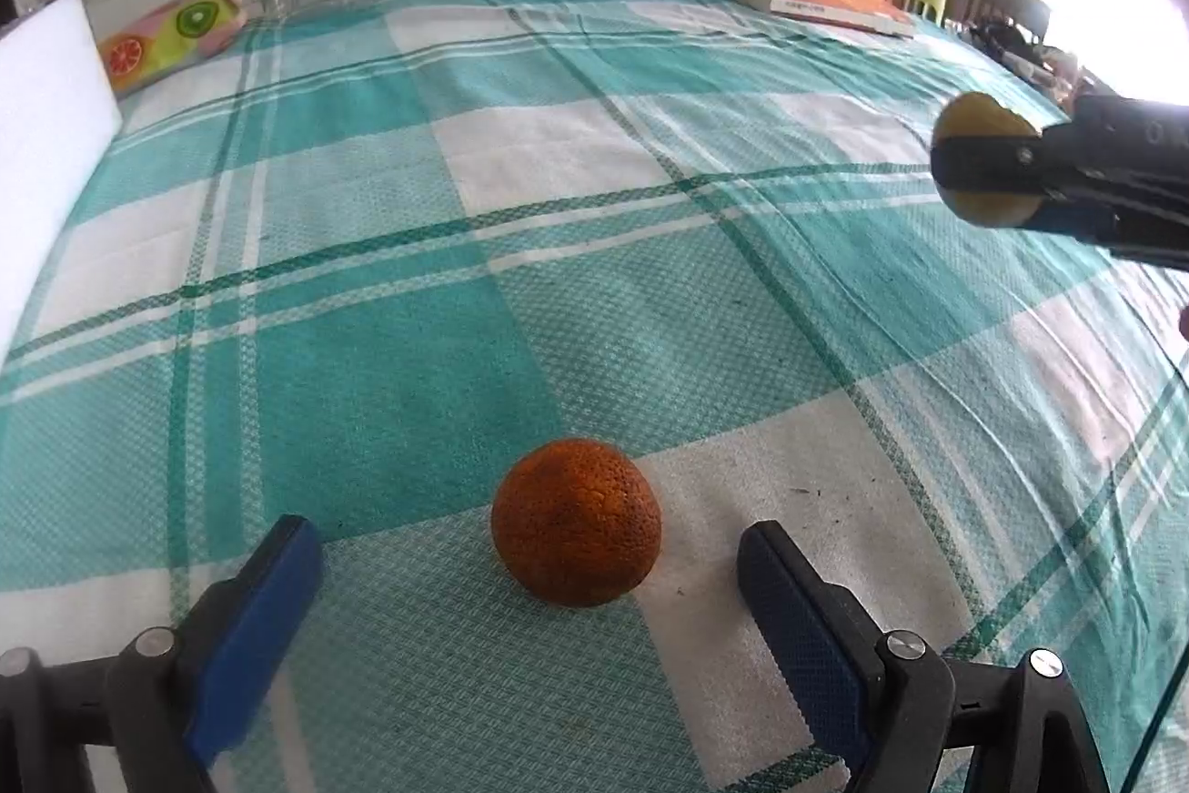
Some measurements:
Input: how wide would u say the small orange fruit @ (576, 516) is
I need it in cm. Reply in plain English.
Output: The true width of the small orange fruit @ (576, 516) is 3 cm.
